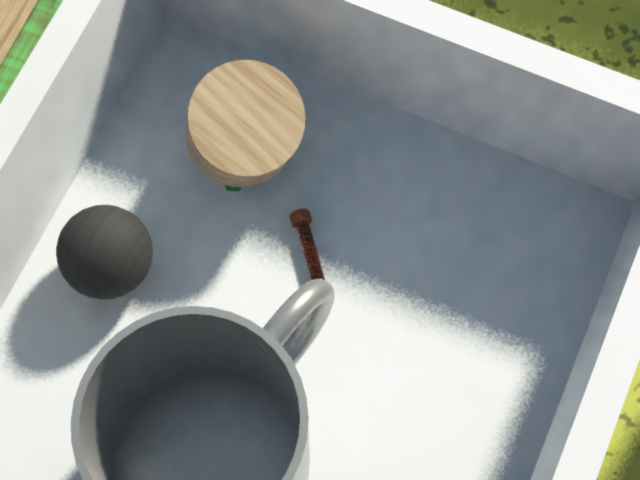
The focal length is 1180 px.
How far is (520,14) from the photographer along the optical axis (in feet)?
1.843

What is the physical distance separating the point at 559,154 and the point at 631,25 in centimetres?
8.9

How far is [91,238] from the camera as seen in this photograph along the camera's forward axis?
0.475 metres

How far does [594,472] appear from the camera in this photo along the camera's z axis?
410 mm

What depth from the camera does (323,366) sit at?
1.631 ft

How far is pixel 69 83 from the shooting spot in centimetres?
48.0

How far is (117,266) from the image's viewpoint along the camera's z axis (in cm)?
47.7

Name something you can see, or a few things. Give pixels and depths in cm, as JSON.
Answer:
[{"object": "cylinder", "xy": [244, 123], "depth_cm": 48.2}, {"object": "ball", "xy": [104, 252], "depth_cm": 47.5}]

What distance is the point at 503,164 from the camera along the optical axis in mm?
531

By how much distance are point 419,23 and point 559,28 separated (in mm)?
113

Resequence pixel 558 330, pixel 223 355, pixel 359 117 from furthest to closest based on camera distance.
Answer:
pixel 359 117 → pixel 558 330 → pixel 223 355

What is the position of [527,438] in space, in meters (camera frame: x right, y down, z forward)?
(0.085, 0.082, 0.487)

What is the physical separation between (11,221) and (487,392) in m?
0.208

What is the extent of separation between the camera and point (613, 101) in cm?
46.1

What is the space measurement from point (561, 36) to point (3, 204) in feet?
0.881

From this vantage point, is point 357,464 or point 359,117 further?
point 359,117

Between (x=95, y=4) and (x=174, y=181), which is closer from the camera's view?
(x=95, y=4)

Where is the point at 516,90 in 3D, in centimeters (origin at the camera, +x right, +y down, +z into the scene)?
(8.0, -6.1, 48.3)
